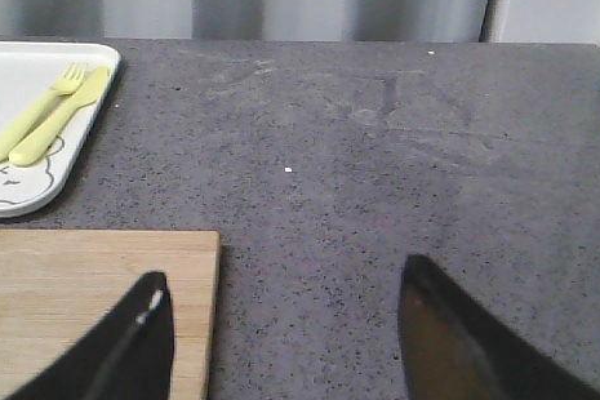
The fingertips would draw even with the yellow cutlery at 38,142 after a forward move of 364 mm.
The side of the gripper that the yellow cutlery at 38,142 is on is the left.
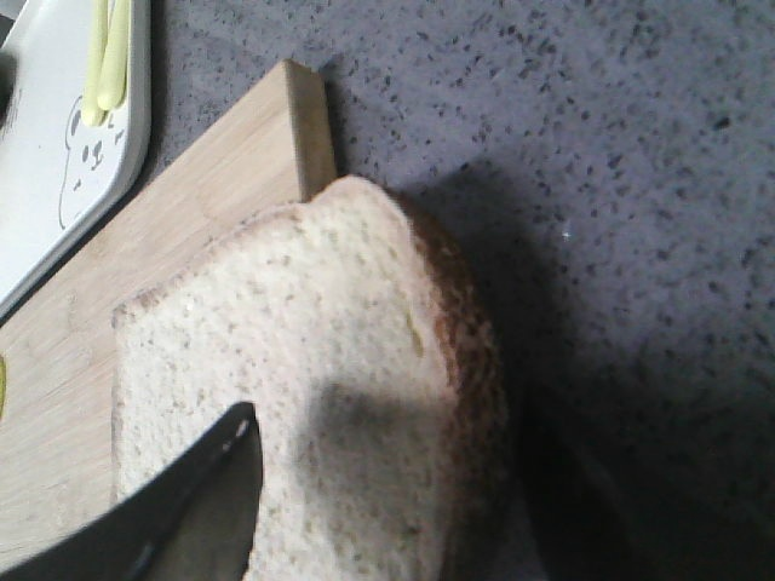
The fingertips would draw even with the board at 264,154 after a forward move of 95 mm.
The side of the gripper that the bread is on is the left.
